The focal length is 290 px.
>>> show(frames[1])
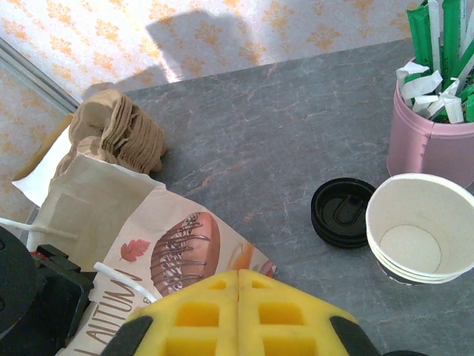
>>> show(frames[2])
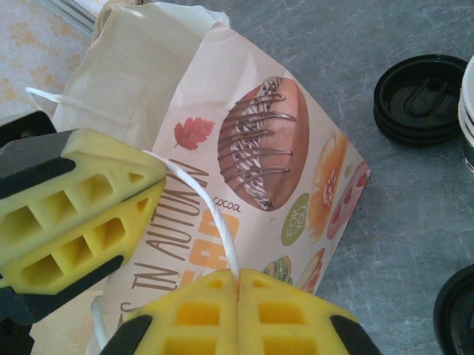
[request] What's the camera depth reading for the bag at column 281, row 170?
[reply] 15.8 cm
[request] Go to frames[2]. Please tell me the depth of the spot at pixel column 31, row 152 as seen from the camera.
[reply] 9.8 cm
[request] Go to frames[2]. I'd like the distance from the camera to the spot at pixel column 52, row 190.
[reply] 9.2 cm
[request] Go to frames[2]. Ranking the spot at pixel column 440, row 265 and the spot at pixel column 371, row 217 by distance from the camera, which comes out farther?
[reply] the spot at pixel column 371, row 217
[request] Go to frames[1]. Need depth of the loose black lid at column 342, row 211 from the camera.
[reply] 38.0 cm
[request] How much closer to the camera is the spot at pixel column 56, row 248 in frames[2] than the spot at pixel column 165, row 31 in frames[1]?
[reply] 48.7 cm
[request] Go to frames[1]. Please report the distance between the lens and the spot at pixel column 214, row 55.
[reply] 61.9 cm
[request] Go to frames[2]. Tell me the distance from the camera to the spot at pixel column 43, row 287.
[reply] 9.7 cm
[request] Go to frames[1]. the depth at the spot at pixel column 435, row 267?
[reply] 30.5 cm
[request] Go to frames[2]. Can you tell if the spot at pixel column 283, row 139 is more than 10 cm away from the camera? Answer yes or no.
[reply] yes
